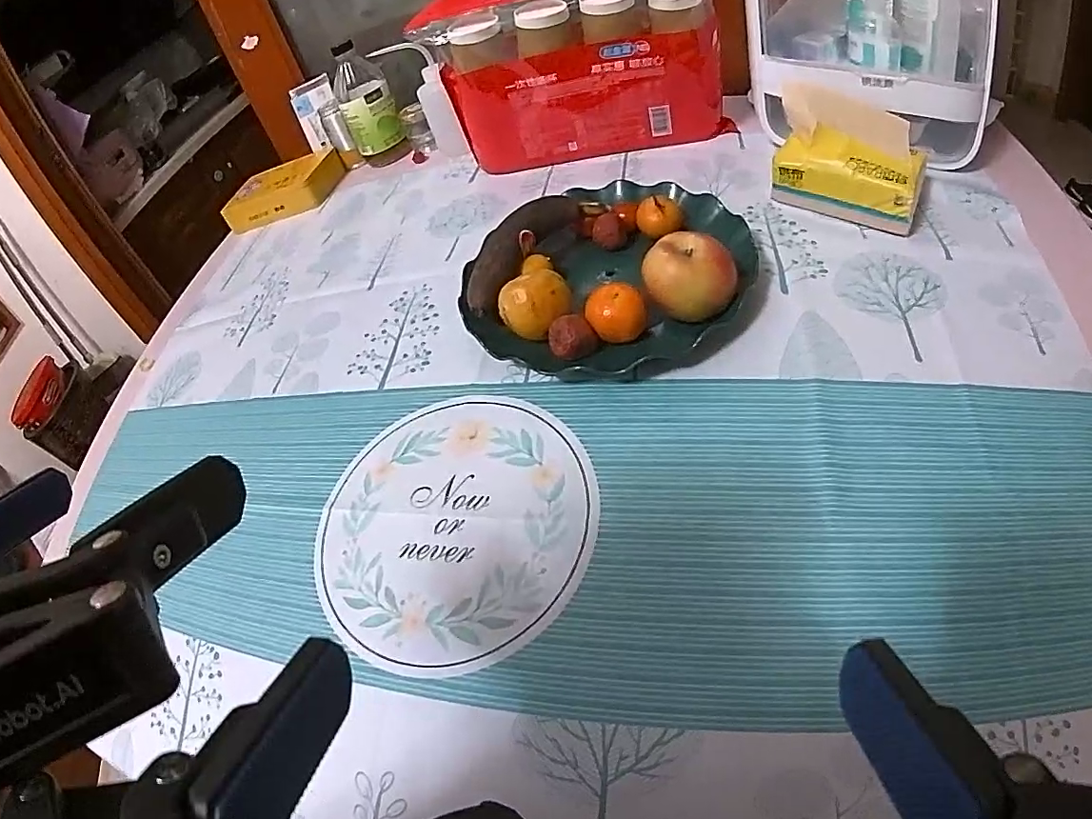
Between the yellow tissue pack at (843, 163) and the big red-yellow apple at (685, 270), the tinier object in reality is the big red-yellow apple.
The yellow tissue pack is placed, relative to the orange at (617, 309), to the right in this shot.
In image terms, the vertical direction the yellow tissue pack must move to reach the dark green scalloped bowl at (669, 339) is down.
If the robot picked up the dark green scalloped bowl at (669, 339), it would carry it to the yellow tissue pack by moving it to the right in the frame.
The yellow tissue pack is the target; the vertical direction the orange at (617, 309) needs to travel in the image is up.
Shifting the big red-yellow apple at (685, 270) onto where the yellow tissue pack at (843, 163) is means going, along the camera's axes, 157 mm to the right, 136 mm up and 52 mm forward.
